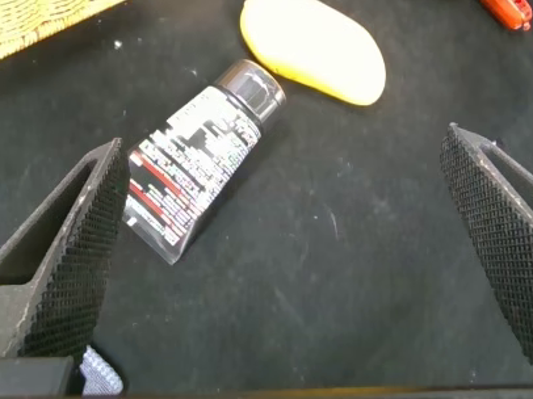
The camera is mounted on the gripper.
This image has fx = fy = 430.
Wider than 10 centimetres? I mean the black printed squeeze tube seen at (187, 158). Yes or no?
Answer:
no
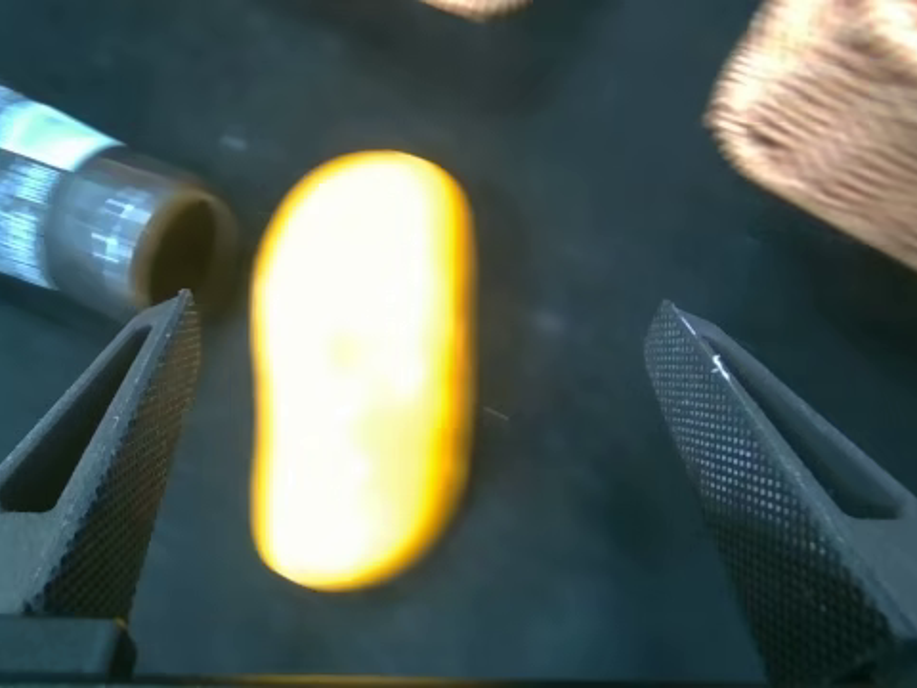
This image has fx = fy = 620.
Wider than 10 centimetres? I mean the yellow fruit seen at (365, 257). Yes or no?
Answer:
no
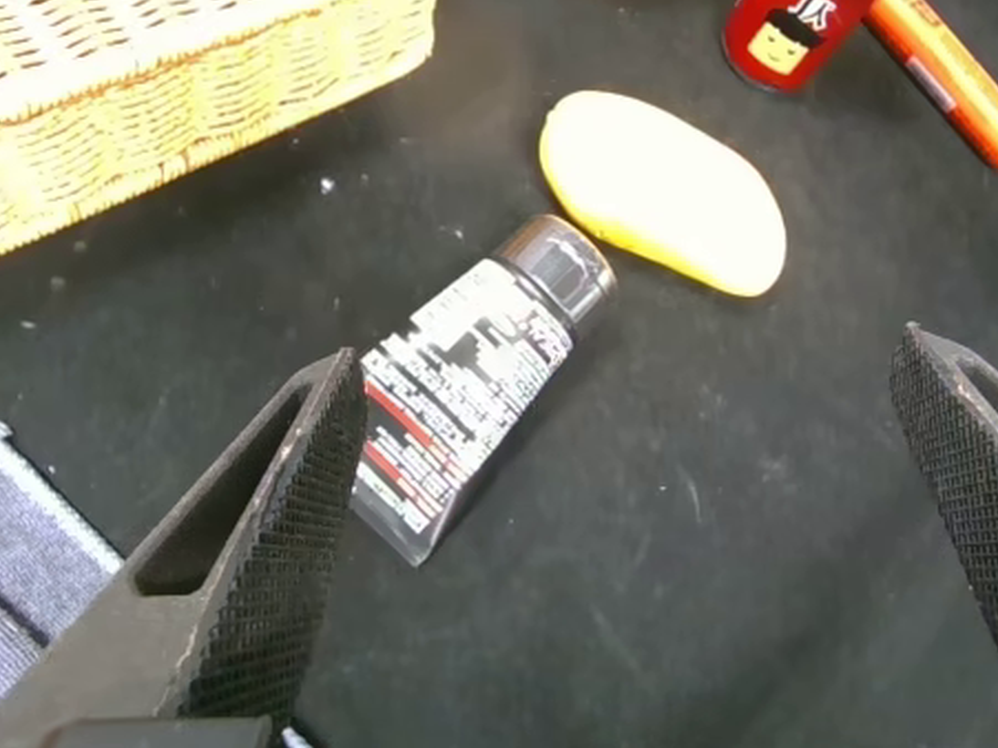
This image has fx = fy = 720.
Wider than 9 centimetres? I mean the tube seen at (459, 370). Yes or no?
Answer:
no
